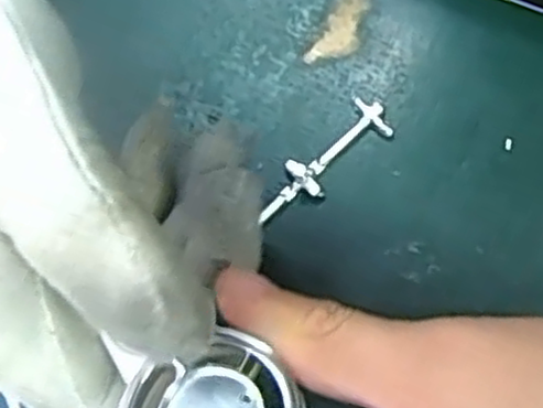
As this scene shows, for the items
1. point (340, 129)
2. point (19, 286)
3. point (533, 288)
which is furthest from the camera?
point (340, 129)

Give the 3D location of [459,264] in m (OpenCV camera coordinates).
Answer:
(0.062, 0.020, 0.257)

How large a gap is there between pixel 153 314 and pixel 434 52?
0.530 feet

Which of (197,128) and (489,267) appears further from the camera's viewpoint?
(197,128)

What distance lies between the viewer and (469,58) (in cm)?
27.5

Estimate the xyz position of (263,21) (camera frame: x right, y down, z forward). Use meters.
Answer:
(-0.002, -0.064, 0.293)

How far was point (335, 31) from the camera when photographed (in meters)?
0.286

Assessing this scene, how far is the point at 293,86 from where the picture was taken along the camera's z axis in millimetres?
284

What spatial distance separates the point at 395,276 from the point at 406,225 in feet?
0.059

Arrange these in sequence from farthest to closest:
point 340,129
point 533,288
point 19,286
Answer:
point 340,129
point 533,288
point 19,286

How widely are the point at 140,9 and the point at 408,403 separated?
193 millimetres

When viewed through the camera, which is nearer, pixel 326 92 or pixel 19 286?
pixel 19 286

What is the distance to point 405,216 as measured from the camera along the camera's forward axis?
265 millimetres

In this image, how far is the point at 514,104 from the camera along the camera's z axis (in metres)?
0.269

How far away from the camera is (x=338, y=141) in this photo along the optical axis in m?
0.273

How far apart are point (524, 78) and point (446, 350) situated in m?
0.144

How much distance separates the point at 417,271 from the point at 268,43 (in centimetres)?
9.7

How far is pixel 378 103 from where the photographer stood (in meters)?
0.274

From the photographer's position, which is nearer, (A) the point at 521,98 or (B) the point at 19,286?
(B) the point at 19,286

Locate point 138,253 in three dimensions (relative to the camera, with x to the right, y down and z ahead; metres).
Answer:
(-0.025, 0.010, 0.158)

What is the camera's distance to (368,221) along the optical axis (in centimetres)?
26.6

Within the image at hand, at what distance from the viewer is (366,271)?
0.260m

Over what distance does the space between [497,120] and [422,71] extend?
0.101ft
